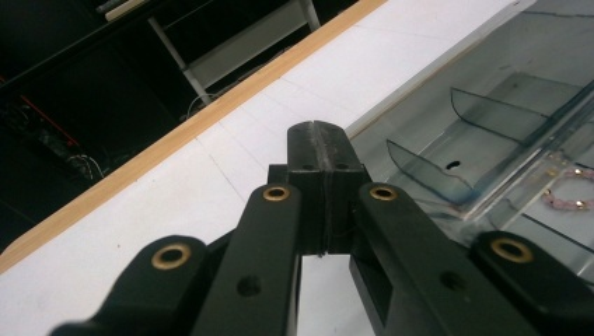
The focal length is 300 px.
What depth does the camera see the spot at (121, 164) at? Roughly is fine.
1.8 m.

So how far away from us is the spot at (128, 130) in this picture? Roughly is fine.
1.6 m.

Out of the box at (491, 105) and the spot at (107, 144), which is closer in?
The box at (491, 105).

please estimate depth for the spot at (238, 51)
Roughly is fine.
1.6 m.

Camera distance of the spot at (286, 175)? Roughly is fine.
0.1 m.

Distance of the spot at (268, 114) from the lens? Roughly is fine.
0.3 m.

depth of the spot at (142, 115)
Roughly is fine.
1.5 m.

